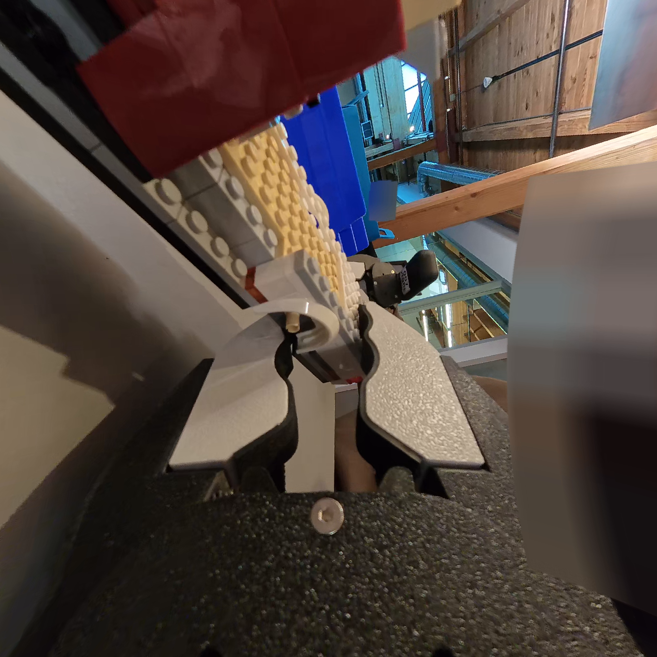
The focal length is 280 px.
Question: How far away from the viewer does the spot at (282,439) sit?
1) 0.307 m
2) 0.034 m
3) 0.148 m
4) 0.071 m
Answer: 4)

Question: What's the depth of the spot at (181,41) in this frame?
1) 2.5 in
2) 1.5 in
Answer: 2)

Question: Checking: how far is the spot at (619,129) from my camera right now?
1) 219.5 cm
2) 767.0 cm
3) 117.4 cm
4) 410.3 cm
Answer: 1)

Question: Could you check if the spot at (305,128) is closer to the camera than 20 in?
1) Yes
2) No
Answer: 1)

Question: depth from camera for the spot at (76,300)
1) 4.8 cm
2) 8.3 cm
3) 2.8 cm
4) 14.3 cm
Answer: 2)

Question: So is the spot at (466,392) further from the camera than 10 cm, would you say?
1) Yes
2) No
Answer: 2)

